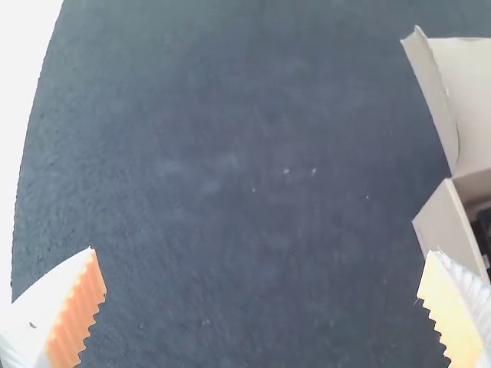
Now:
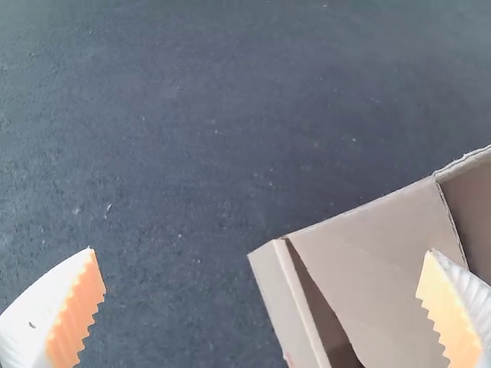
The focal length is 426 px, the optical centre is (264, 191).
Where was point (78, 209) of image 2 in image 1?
[287, 170]
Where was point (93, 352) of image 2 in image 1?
[286, 279]
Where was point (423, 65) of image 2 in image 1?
out of view
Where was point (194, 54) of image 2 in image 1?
[372, 79]
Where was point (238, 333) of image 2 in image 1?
[404, 272]
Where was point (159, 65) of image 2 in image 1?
[348, 82]
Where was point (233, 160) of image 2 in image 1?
[404, 152]
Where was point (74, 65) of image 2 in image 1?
[279, 71]
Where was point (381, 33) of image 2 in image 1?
out of view
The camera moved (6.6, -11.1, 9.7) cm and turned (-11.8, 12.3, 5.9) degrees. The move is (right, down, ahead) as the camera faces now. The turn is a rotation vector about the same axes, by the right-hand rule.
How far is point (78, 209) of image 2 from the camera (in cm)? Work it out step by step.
Match in image 1: (287, 170)
Lens distortion: too large to triangulate
Estimated depth ≈ 28.0 cm
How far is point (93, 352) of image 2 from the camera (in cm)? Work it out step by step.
Match in image 1: (286, 279)
Lens distortion: too large to triangulate
Estimated depth ≈ 25.6 cm
